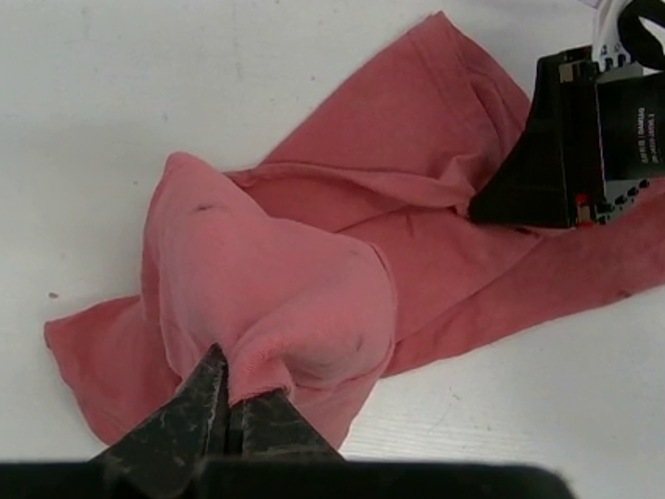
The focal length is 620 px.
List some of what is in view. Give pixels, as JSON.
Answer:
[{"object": "coral-red t-shirt", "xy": [276, 294]}]

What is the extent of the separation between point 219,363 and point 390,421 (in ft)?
1.141

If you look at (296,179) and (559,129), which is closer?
(559,129)

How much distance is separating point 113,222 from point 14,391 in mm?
142

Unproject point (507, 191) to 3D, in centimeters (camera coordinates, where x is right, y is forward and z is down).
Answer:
(11.2, 41.4, -3.7)

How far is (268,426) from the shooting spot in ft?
0.300

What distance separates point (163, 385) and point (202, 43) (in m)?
0.251

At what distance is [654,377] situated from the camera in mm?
484

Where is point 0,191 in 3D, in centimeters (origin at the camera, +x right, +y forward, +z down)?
(-24.1, 42.6, -4.3)

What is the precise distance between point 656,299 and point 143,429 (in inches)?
19.05

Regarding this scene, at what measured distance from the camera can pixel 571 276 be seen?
46.7cm

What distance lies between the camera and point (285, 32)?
465mm

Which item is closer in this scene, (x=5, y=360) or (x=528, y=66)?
(x=5, y=360)

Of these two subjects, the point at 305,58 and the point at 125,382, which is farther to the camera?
the point at 305,58

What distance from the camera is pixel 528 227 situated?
41.5cm

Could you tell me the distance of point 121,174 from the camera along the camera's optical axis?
439mm

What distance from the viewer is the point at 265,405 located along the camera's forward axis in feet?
0.331

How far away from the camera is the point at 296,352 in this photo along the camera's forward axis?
13.6cm
